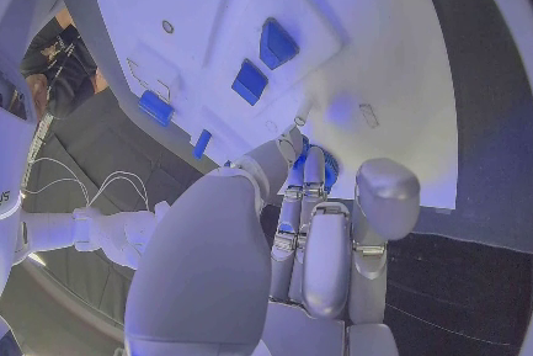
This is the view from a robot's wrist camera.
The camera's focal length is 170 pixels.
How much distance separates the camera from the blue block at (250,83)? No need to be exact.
Approximately 4 inches.

